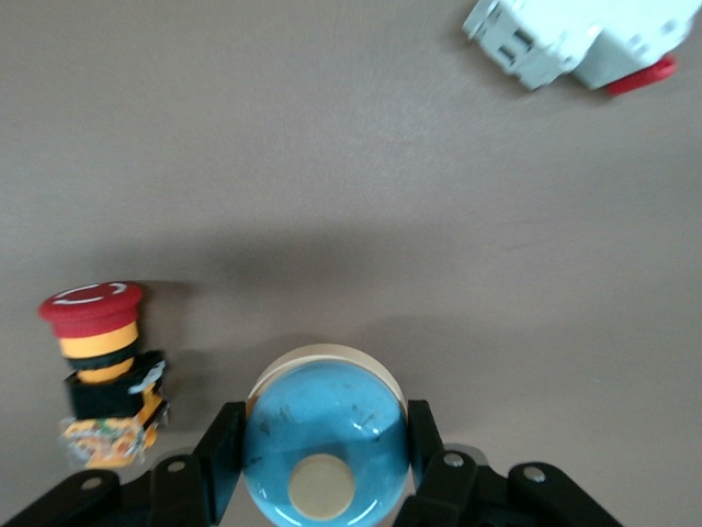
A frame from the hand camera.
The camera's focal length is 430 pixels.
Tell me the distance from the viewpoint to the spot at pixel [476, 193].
Around 192mm.
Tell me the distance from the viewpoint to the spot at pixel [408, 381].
Around 206mm.
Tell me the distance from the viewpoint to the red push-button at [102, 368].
Around 176mm.
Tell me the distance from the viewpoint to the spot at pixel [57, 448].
Around 209mm.
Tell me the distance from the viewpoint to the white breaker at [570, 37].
Around 150mm.
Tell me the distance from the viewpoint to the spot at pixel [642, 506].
Around 219mm.
